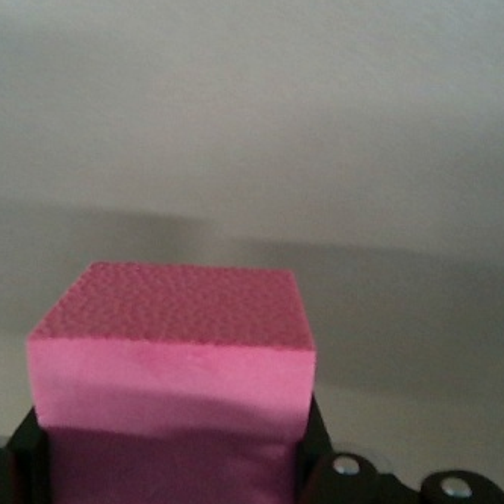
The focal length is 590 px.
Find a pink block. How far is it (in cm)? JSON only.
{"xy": [173, 370], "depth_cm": 12.1}
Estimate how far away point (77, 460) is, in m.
0.128
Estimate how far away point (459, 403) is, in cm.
26.6
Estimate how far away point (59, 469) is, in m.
0.129
